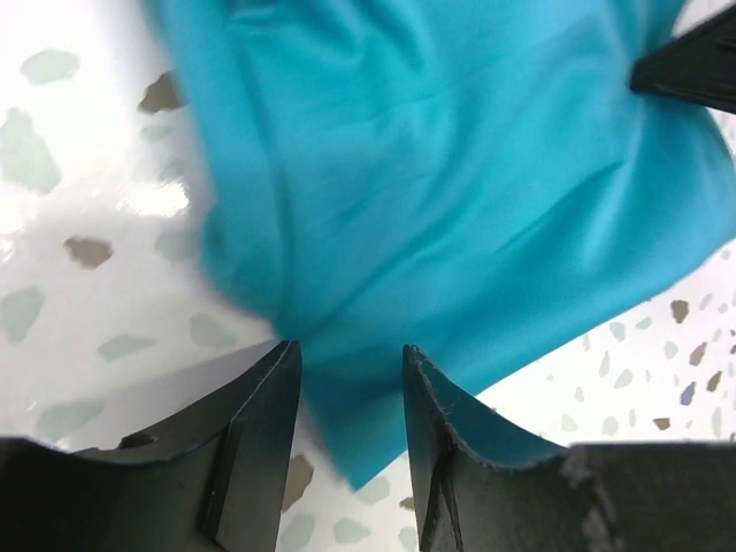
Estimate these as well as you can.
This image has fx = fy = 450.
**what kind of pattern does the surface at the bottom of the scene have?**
scattered irregular speckles

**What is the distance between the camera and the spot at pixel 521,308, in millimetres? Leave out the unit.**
188

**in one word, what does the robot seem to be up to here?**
folding

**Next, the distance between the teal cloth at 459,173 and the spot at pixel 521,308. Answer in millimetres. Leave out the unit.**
63

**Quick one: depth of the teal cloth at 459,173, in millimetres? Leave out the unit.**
173

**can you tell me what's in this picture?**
a crumpled bright blue cloth lies on a white surface with green and brown flecks, with black gripper fingers at the bottom and another dark pointed tip at the upper right.

